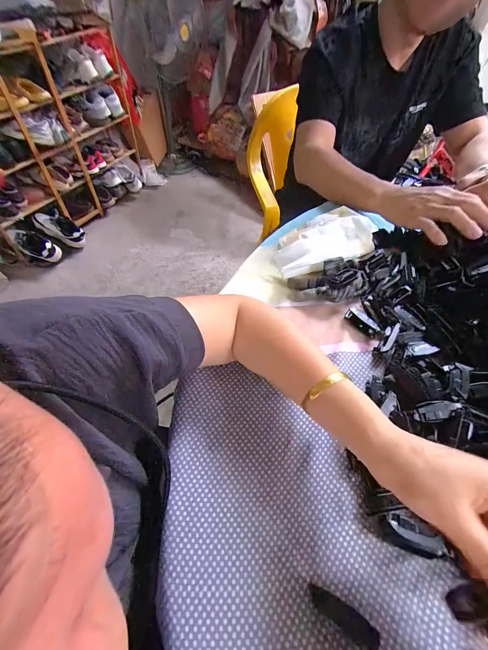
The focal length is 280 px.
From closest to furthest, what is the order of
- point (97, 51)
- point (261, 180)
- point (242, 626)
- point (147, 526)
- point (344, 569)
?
point (242, 626) → point (344, 569) → point (147, 526) → point (261, 180) → point (97, 51)

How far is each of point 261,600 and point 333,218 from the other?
1.682ft

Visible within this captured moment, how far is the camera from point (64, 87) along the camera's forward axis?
5.757ft

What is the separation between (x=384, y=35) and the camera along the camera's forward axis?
706 millimetres

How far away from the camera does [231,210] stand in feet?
7.524

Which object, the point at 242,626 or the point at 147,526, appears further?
the point at 147,526

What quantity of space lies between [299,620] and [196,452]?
6.23 inches

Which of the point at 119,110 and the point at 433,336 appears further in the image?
the point at 119,110

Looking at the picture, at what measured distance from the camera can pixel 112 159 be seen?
2126 mm

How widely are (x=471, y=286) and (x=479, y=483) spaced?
30.4 centimetres

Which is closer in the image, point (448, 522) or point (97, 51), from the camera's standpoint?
point (448, 522)

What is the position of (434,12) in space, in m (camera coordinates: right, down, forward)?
(0.466, -0.766, 0.696)

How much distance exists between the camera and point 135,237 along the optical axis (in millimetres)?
1866

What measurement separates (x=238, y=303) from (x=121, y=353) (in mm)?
142

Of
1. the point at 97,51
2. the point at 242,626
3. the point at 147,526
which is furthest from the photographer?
the point at 97,51

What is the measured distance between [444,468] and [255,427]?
0.585ft

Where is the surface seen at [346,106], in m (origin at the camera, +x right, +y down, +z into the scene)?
(0.290, -0.619, 0.805)

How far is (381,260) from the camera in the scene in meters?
0.457

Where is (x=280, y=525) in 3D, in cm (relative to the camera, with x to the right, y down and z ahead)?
(3.5, 18.8, 26.7)

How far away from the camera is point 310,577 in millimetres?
246

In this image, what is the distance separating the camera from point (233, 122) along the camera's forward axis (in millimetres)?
2417

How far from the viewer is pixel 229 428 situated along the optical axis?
31.7cm

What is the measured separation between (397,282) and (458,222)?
146 millimetres
